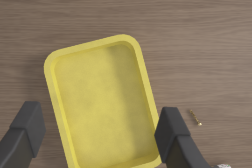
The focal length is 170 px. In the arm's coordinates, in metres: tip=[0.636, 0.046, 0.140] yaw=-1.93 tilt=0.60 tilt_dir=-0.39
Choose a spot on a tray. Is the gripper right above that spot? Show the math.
Tray: at (103, 104)
Where the gripper would land if lowered vertically: (99, 99)
Gap right in the picture ~ 0.007 m
Gap up in the picture ~ -0.006 m
Picture right, in the arm's axes = (cos(yaw), sin(yaw)) = (cos(-1.93), sin(-1.93)) = (-0.352, -0.936)
Picture up, in the arm's axes = (-sin(yaw), cos(yaw)) = (0.936, -0.352)
Move = gap right * picture right + gap up * picture up = 0.007 * (-0.352, -0.936) + (-0.006) * (0.936, -0.352) = (-0.008, -0.004) m
Target = tip + move = (0.636, 0.046) + (-0.008, -0.004) = (0.628, 0.042) m
Distance to move = sqrt((-0.008)**2 + (-0.004)**2) = 0.009 m
Lined up (within 0.02 m)? 0.009 < 0.02, so yes
